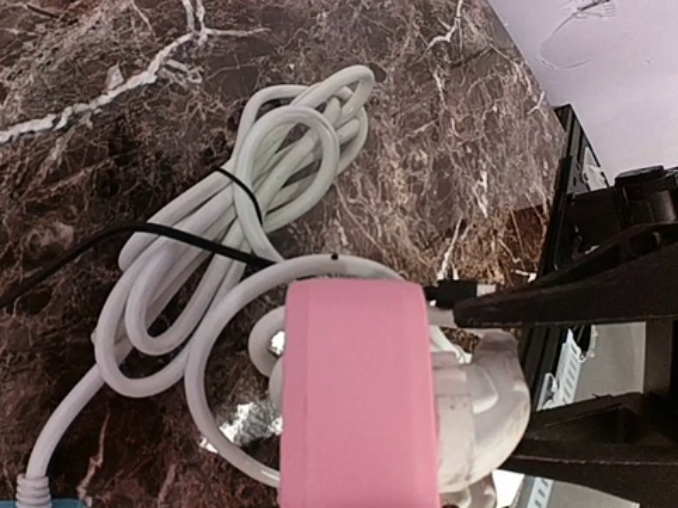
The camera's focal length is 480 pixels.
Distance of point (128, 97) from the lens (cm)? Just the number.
19.7

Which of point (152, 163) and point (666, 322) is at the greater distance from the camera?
point (152, 163)

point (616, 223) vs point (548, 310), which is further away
point (616, 223)

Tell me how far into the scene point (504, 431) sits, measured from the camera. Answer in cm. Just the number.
10.0

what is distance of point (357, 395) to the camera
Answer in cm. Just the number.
8.9

